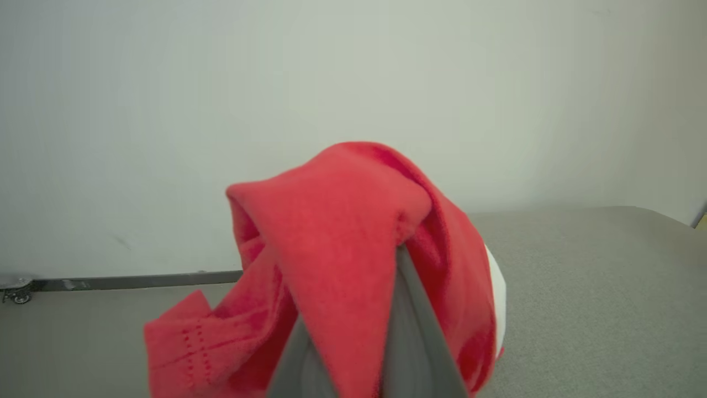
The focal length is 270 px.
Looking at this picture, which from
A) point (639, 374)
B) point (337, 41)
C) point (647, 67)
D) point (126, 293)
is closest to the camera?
point (639, 374)

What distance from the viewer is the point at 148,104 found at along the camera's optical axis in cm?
62.0

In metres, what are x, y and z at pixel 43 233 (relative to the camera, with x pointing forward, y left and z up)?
(0.750, 0.893, -0.040)

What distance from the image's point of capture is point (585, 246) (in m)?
0.569

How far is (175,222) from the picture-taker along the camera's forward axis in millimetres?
782

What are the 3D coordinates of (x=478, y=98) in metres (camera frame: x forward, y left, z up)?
(0.689, -0.316, 0.308)

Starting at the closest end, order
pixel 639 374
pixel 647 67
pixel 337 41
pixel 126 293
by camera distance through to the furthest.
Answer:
pixel 639 374, pixel 337 41, pixel 647 67, pixel 126 293

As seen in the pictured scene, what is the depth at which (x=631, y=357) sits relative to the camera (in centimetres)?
35.5

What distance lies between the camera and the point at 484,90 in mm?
681

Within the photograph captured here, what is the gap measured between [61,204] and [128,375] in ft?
1.614

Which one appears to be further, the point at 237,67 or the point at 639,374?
the point at 237,67

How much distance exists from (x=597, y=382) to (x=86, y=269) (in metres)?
1.246

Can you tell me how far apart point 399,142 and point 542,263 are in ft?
1.412

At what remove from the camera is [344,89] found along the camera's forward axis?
64.7 centimetres

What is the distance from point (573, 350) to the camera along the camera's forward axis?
14.17 inches

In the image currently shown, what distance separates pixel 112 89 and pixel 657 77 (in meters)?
1.394

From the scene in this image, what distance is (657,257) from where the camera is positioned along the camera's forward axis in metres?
0.557

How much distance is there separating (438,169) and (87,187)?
3.118ft

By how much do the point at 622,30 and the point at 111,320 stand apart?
1.576 m

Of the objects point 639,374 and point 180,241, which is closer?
point 639,374

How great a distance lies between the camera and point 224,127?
0.664m

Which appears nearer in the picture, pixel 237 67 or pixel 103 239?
pixel 237 67

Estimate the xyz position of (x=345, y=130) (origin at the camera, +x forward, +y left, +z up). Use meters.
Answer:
(0.697, 0.021, 0.229)
